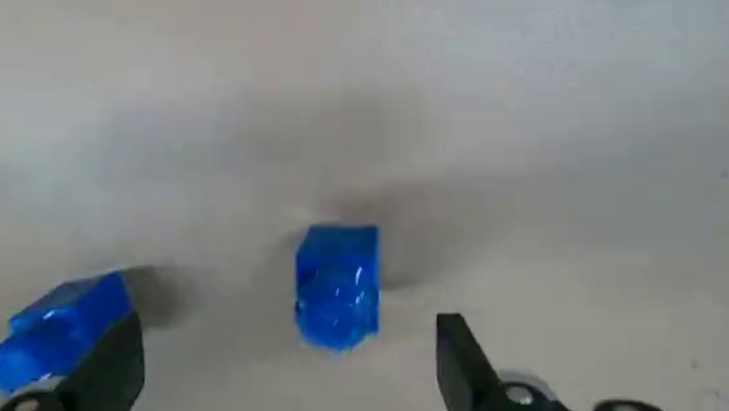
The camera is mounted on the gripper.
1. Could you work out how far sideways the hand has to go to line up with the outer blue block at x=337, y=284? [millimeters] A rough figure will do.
right by 14
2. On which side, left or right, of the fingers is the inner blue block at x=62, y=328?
left
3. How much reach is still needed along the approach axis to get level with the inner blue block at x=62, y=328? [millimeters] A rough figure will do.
42
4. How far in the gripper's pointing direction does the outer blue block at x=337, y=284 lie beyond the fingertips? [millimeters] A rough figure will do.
24
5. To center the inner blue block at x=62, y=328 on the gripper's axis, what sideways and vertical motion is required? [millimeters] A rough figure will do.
left by 96 and down by 26
